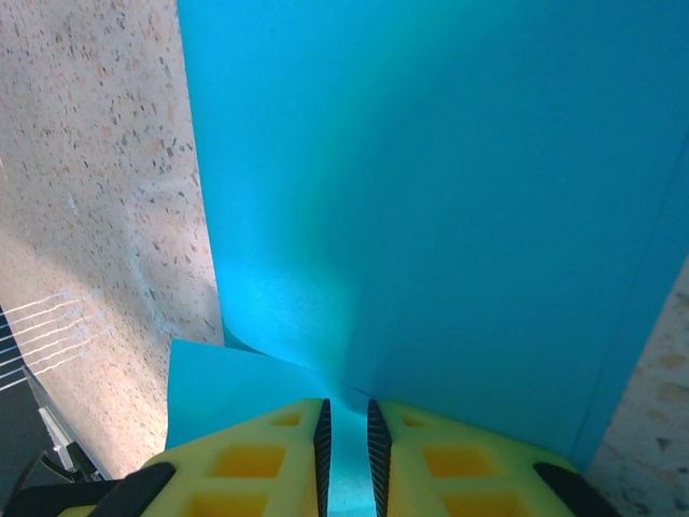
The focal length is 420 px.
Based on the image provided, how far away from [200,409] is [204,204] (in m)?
0.061

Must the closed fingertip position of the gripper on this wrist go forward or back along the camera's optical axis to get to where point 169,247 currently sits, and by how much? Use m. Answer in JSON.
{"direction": "forward", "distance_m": 0.044}

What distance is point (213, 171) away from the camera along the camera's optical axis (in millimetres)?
104

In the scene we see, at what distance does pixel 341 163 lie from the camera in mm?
76

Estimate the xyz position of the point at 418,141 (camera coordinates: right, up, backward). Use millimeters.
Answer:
(11, 18, -64)

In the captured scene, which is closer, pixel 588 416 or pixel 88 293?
pixel 588 416

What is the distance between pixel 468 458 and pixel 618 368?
2.8cm

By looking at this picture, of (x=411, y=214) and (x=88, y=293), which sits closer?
(x=411, y=214)

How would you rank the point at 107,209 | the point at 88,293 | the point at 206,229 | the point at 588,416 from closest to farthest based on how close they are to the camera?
1. the point at 588,416
2. the point at 206,229
3. the point at 107,209
4. the point at 88,293

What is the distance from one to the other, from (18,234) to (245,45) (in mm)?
315

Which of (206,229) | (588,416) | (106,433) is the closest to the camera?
(588,416)

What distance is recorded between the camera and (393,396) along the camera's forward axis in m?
0.087

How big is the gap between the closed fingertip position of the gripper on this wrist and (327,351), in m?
0.016

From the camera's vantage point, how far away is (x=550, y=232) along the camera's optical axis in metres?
0.055

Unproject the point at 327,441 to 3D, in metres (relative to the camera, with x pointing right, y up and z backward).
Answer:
(-0.004, -0.037, -0.088)

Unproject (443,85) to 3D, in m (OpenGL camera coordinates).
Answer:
(0.013, 0.025, -0.058)

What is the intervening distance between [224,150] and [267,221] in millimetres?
20

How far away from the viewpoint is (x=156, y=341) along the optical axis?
177 millimetres

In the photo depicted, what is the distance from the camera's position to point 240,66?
0.085 metres

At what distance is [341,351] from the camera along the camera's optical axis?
0.093 metres

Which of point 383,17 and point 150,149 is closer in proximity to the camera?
point 383,17

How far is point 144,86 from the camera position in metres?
0.113

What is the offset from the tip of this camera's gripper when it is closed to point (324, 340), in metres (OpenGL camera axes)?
(-0.006, 0.017, -0.003)

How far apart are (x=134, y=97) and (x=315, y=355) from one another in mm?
90

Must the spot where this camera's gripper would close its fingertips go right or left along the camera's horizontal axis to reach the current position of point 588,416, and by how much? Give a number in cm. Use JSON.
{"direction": "right", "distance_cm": 3.4}

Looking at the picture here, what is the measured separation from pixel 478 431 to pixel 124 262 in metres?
0.153

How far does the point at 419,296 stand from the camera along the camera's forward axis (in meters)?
0.074
